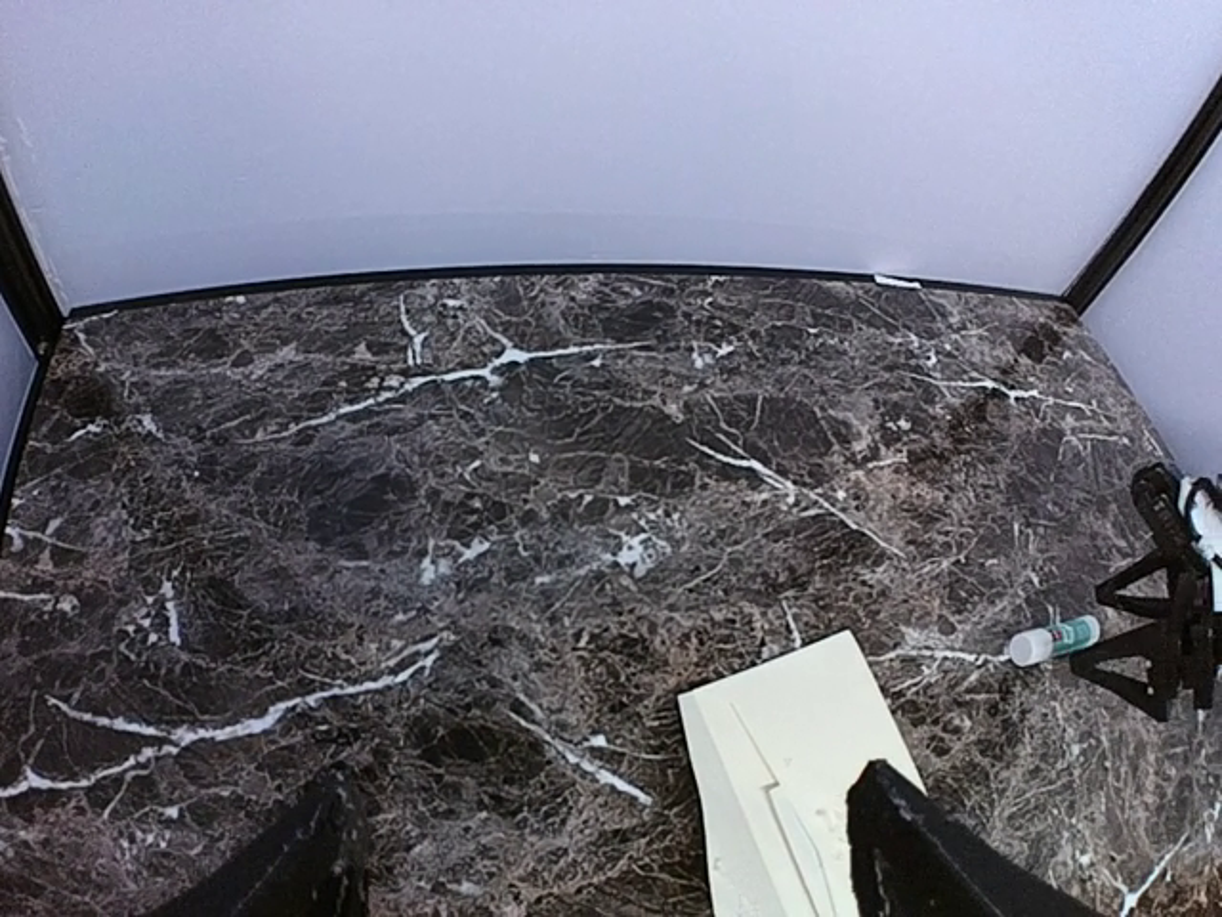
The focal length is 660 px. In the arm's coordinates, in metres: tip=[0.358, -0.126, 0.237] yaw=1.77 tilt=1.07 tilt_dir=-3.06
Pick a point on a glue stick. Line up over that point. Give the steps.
Glue stick: at (1041, 644)
Spot straight below the gripper: (509, 856)
Error right in the picture ≈ 0.355 m
Error up in the picture ≈ 0.106 m
Picture right, in the arm's axes = (cos(yaw), sin(yaw)) = (cos(1.77), sin(1.77)) = (-0.198, 0.980)
Picture up, in the arm's axes = (-sin(yaw), cos(yaw)) = (-0.980, -0.198)
Move = error right × picture right + error up × picture up = 0.355 × (-0.198, 0.980) + 0.106 × (-0.980, -0.198) = (-0.174, 0.327) m
New position = tip + move = (0.358, -0.126) + (-0.174, 0.327) = (0.184, 0.201) m
Length of the move = √((-0.174)² + 0.327²) = 0.370 m
Lined up before the move (within 0.02 m)? 0.370 ≥ 0.02, so no
